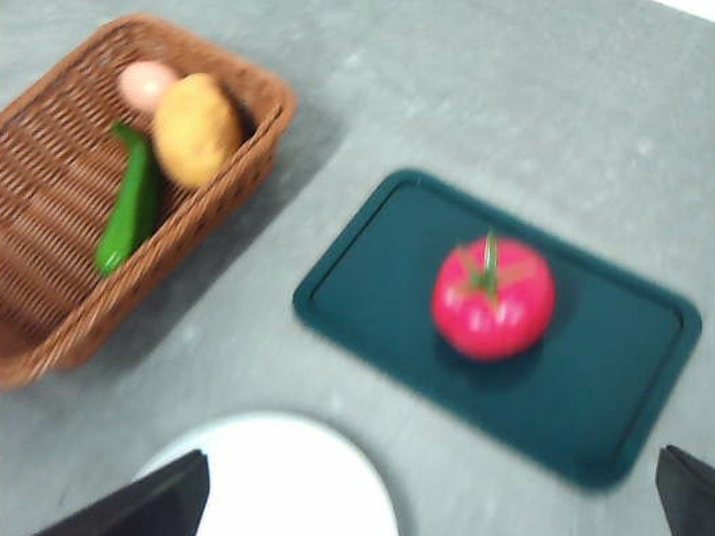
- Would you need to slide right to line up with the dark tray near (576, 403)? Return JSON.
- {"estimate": true}
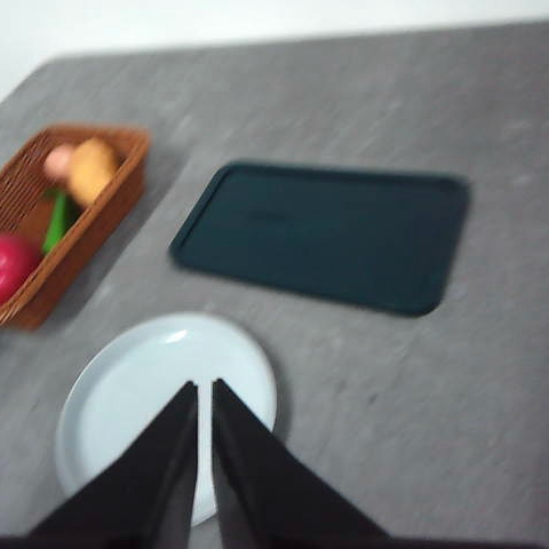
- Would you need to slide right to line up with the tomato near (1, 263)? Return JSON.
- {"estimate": false}
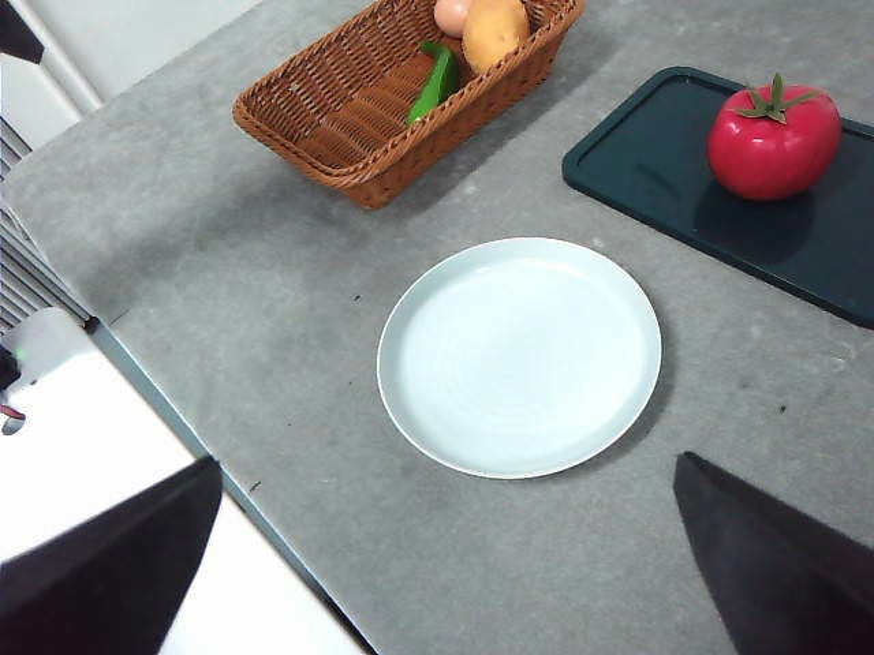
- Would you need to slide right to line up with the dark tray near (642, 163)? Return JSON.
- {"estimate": true}
